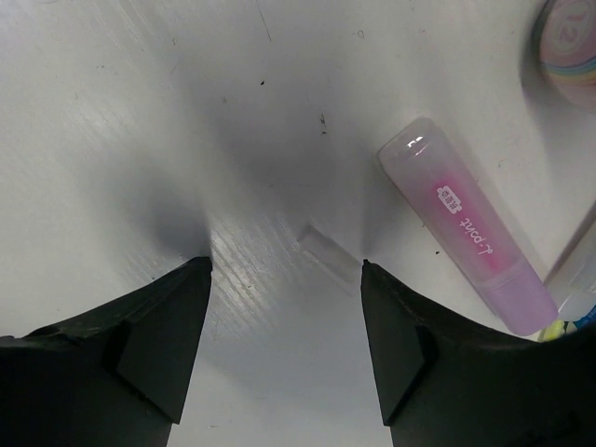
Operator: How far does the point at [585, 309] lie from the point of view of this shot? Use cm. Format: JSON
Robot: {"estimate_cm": 17.2}
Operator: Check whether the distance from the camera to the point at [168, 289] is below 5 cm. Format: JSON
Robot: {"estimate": false}
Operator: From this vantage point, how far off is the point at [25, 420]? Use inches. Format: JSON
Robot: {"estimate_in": 2.2}
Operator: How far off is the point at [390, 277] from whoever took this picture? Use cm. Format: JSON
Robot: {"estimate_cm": 12.0}
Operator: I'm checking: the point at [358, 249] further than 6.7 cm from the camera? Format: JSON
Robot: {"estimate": true}
